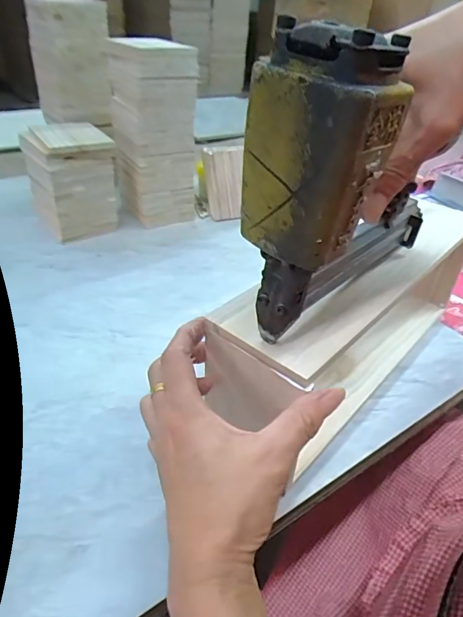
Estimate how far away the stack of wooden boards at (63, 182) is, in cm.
63.3
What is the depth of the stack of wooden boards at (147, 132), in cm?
66.1
